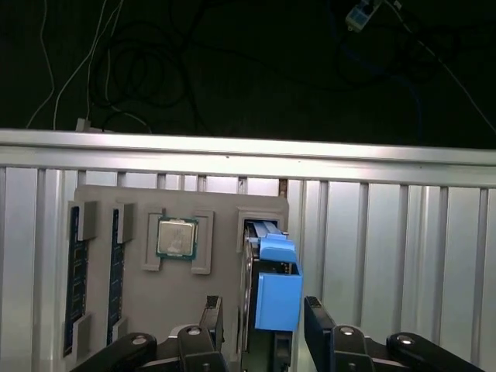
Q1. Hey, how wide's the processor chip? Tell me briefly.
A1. Close to 3.4 cm.

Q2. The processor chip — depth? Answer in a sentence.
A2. I'd estimate 28.3 cm.

